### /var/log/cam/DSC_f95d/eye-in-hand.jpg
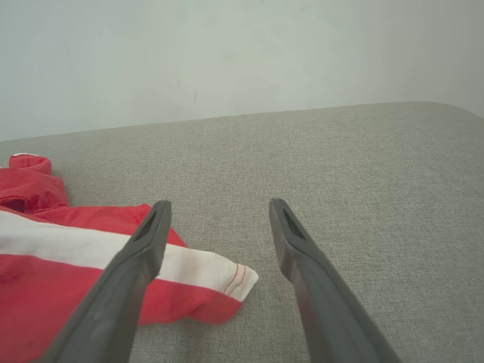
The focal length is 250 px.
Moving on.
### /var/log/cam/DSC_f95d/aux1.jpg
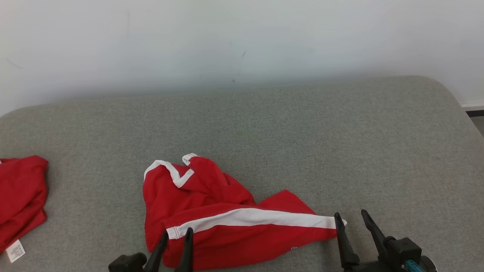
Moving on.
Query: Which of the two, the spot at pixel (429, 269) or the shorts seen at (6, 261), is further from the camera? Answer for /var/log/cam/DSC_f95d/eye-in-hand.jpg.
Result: the spot at pixel (429, 269)
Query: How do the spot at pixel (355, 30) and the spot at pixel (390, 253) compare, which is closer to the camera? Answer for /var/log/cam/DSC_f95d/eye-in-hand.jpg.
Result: the spot at pixel (390, 253)
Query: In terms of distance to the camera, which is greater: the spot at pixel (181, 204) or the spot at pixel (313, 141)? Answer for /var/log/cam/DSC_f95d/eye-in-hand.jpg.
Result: the spot at pixel (313, 141)
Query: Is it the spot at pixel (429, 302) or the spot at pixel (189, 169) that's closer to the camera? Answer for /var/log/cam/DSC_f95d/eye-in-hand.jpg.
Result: the spot at pixel (429, 302)
